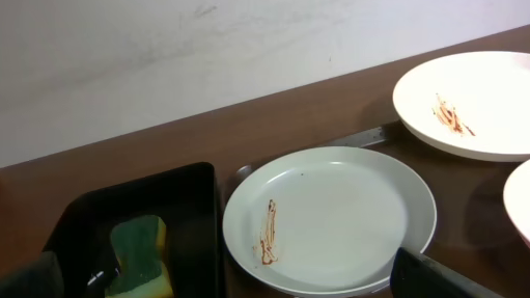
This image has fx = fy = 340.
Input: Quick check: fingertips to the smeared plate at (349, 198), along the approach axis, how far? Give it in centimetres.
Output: about 20.7 cm
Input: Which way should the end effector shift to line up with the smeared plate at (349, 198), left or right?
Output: right
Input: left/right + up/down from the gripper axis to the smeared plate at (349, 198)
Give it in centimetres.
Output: right: 11.9 cm, then down: 11.8 cm
